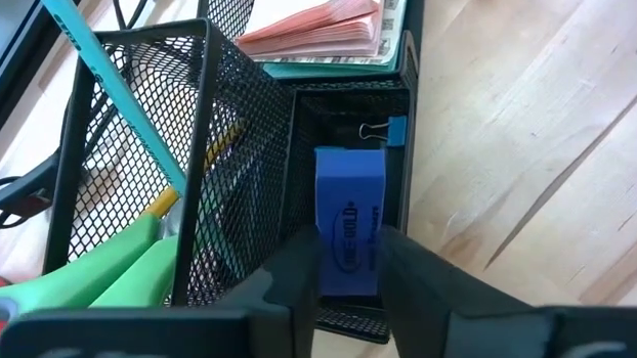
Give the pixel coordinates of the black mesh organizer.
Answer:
(244, 117)

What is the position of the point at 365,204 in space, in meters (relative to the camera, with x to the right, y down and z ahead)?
(0.014, 0.007, 0.097)

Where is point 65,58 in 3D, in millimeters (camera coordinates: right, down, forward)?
(-212, -101, 274)

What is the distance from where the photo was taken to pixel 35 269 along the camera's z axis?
0.25 meters

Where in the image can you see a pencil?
[220,147]

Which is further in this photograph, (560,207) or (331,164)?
(560,207)

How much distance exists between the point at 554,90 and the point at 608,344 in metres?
0.15

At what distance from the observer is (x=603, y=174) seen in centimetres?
14.3

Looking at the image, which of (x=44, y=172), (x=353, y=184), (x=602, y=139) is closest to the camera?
(x=353, y=184)

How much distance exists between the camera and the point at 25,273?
0.842 feet

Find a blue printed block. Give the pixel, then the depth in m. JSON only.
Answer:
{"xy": [350, 199], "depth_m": 0.097}

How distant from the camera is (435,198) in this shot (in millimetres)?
164

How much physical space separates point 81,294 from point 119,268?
11mm

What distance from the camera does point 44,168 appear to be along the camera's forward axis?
22.7cm

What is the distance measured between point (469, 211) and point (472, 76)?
67 mm

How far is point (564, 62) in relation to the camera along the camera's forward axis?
0.15m

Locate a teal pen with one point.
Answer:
[104, 80]

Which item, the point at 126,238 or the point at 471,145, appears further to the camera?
the point at 471,145

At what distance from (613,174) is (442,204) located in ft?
0.23

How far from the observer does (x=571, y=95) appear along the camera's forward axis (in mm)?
150

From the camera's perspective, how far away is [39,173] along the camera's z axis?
226mm

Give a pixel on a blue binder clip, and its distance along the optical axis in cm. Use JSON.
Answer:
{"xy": [395, 129], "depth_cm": 16.6}
